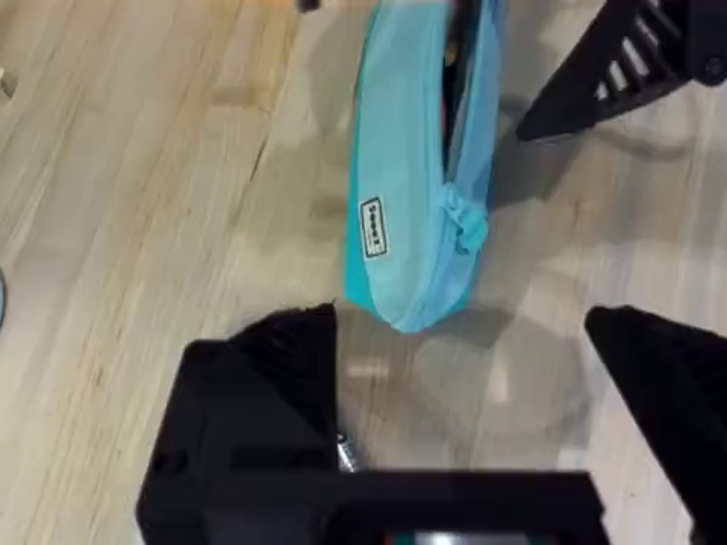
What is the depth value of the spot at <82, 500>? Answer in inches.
Maybe 13.1 in.
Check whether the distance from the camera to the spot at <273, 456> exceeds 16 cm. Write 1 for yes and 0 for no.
0
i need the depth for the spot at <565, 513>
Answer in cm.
The depth is 8.9 cm.
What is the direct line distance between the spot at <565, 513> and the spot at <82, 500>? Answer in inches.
Close to 13.2 in.
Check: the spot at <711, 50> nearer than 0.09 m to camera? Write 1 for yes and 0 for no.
0
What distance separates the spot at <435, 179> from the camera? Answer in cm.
Approximately 26.4 cm.
